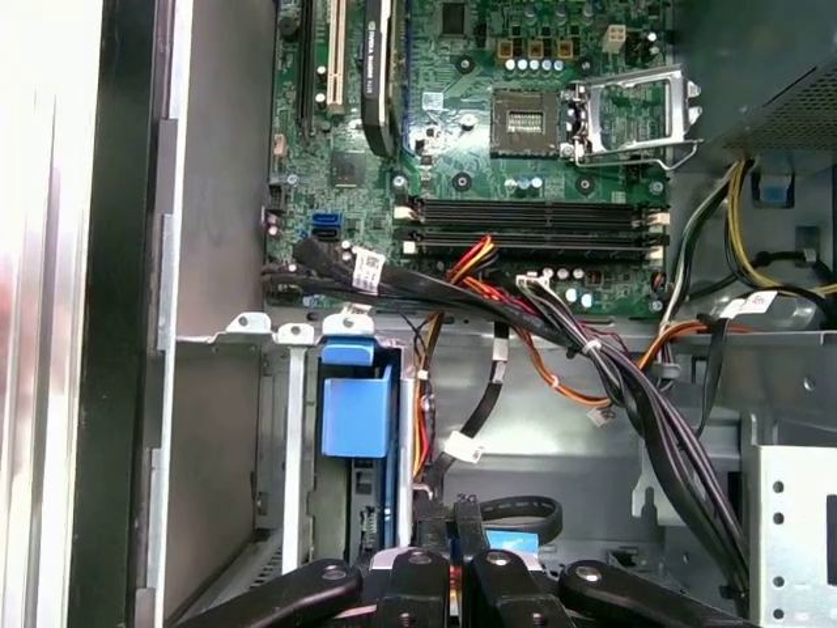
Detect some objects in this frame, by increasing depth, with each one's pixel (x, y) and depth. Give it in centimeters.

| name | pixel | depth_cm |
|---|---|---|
| perforated metal bracket | [793, 520] | 16.5 |
| blue plastic drive bracket | [336, 351] | 17.1 |
| blue plastic drive bracket | [356, 414] | 17.5 |
| perforated metal bracket | [335, 325] | 17.6 |
| perforated metal bracket | [298, 339] | 17.6 |
| black cable bundle | [685, 472] | 20.4 |
| black cable bundle | [474, 424] | 28.2 |
| black memory slot | [636, 247] | 30.2 |
| black memory slot | [434, 213] | 30.9 |
| perforated metal bracket | [585, 147] | 31.3 |
| black memory slot | [307, 22] | 31.6 |
| green computer motherboard | [458, 144] | 31.9 |

